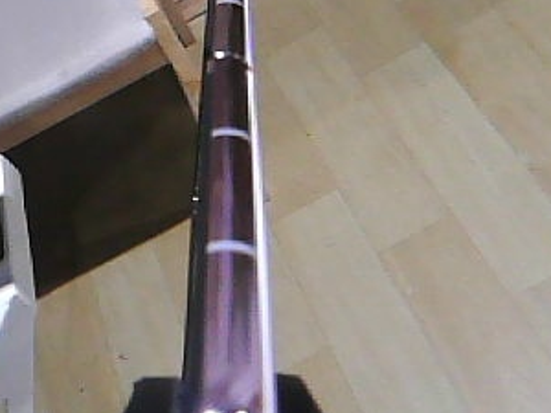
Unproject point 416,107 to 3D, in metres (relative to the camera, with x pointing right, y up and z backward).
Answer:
(0.226, 0.158, -1.482)

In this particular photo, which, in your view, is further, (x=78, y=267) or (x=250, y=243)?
(x=78, y=267)

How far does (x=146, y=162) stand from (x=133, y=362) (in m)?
0.397

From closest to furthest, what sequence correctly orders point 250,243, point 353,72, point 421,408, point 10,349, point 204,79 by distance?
1. point 250,243
2. point 204,79
3. point 10,349
4. point 421,408
5. point 353,72

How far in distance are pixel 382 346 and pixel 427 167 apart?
0.300 metres

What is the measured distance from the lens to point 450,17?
1.563 m

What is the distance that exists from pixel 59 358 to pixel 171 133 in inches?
18.04

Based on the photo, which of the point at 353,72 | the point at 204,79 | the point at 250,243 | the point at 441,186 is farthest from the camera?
the point at 353,72

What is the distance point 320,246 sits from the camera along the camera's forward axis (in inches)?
54.95

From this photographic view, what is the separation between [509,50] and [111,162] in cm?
71.4

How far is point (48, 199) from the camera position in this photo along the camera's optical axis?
165.3 cm

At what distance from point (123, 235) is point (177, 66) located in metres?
0.421

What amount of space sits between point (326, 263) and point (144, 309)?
1.004 feet

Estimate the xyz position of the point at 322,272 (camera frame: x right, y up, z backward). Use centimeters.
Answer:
(7.1, -10.1, -137.0)

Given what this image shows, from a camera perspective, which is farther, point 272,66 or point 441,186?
point 272,66

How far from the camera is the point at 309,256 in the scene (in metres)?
1.394

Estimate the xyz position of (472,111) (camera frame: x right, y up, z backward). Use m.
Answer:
(0.307, 0.147, -1.443)

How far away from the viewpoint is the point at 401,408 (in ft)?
3.980

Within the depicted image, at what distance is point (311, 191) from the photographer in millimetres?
1460

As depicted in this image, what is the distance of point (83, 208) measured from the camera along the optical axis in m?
1.614

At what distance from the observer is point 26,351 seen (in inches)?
21.83

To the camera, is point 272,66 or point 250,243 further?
point 272,66

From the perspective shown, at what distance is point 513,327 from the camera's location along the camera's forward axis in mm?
1227
